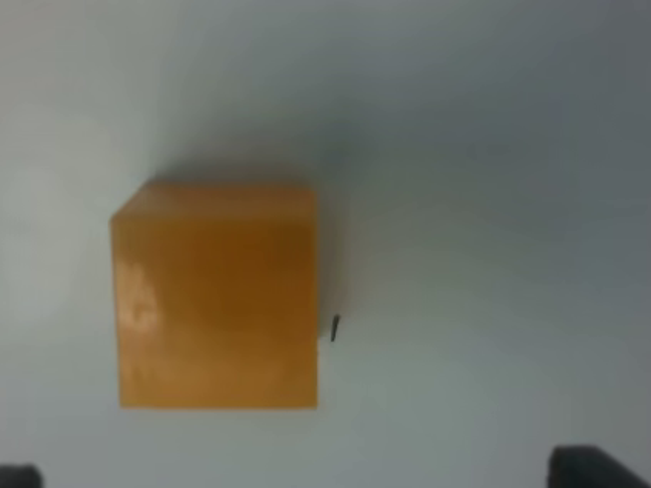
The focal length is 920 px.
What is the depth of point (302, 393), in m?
0.175
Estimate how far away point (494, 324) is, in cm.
21.3
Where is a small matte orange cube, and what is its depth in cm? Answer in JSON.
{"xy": [217, 297], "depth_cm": 17.1}
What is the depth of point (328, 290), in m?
0.215
